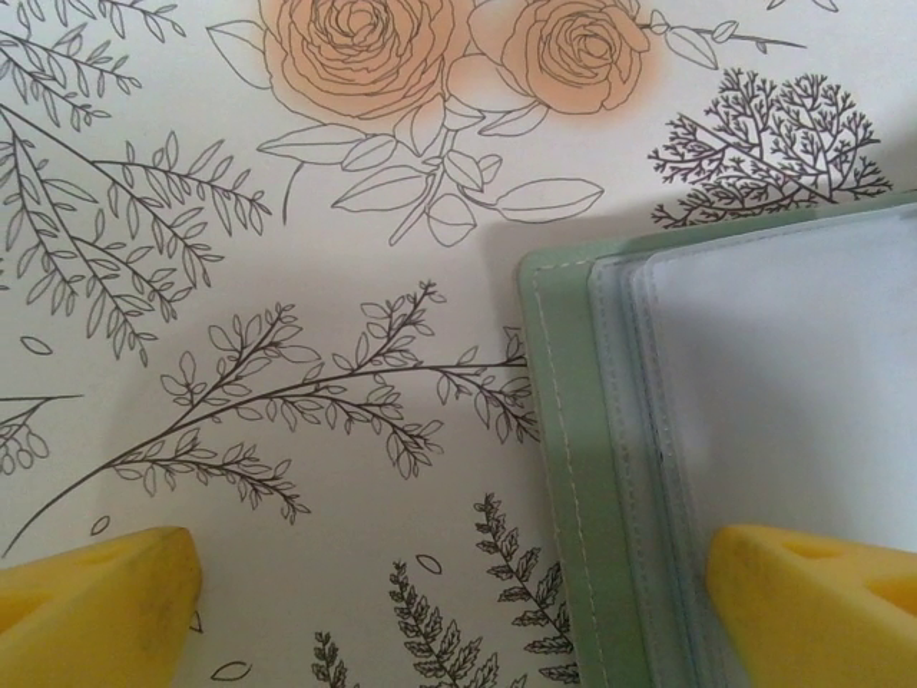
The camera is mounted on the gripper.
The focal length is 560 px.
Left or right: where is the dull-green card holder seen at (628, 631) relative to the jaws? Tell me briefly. right
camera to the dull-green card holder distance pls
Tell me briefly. 9.6 centimeters or so.
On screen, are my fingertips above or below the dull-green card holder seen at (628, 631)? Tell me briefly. The fingertips appear above the dull-green card holder seen at (628, 631) in the photo.
